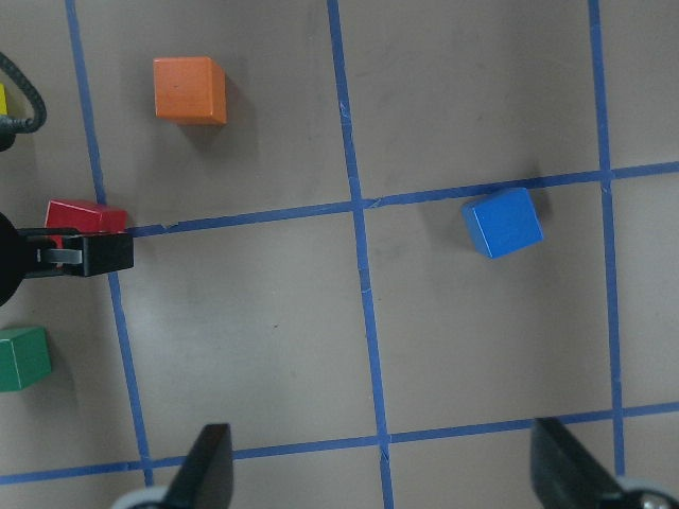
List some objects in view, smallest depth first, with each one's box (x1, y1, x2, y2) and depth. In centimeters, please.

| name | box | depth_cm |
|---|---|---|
| orange cube | [154, 56, 227, 125] | 41.9 |
| blue cube | [462, 188, 543, 259] | 42.6 |
| green cube | [0, 328, 51, 392] | 46.1 |

